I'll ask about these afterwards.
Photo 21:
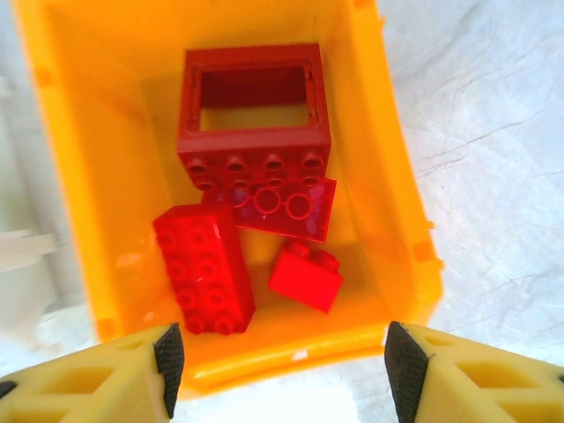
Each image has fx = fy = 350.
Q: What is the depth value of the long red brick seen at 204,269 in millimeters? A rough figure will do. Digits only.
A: 158
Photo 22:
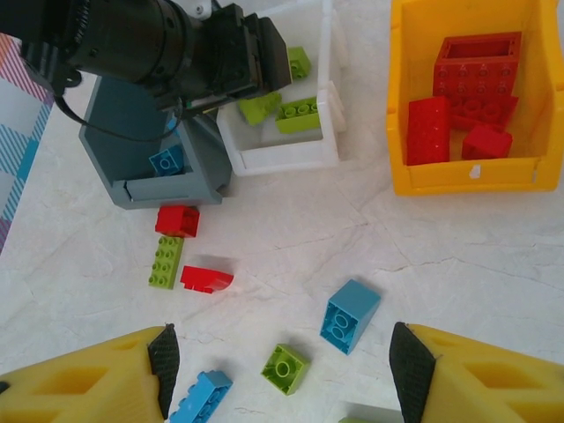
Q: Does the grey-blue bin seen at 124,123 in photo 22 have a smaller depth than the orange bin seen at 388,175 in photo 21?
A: no
